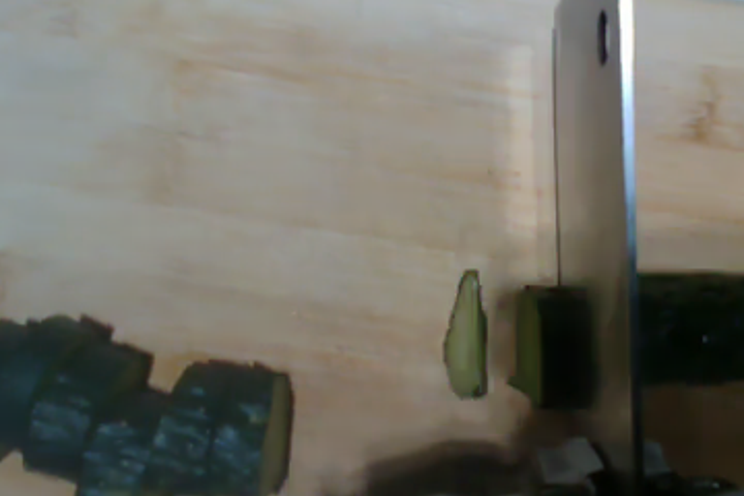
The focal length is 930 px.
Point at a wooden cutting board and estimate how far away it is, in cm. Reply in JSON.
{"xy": [249, 106], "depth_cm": 22.6}
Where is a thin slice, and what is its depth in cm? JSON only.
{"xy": [466, 337], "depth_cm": 22.8}
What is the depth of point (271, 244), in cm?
22.7
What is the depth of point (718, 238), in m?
0.23
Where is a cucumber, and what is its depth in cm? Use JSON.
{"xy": [102, 375], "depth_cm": 21.1}
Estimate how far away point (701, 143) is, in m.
0.23
